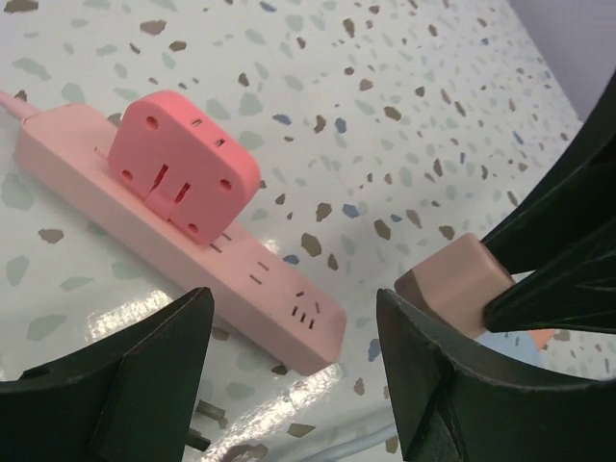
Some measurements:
> To drag the pink plug adapter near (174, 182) away from the salmon-pink plug block near (454, 283), should I pull it leftward in the picture?
Yes.
> If you tore the picture into two strips with a vertical tear separating the salmon-pink plug block near (454, 283) from the pink plug adapter, which strip would the pink plug adapter be on, the left or right strip?
Left.
